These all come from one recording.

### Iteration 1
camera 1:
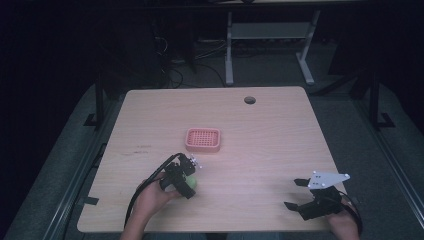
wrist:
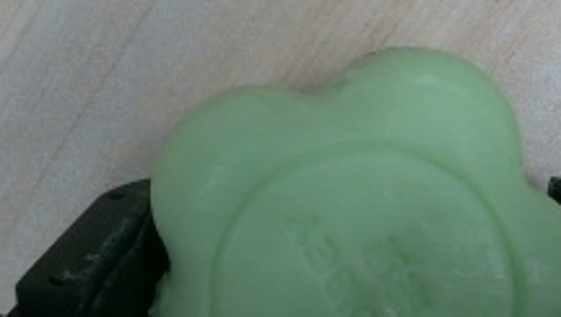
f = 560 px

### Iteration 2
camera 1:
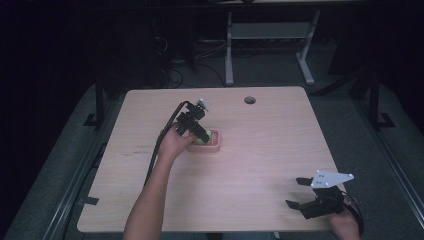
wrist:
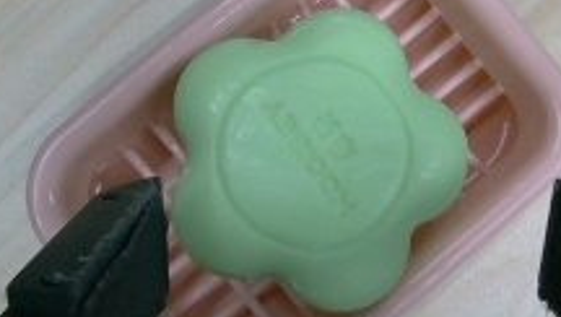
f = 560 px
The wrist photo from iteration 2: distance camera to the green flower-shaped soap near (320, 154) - 0.113 m
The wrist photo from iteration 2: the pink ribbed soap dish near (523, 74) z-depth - 0.137 m
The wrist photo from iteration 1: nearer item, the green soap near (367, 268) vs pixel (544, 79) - the green soap near (367, 268)
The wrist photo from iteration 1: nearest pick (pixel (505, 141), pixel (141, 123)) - pixel (505, 141)
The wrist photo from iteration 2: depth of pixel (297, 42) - 0.119 m
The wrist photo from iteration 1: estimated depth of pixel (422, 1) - 0.102 m
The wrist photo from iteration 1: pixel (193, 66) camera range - 0.106 m
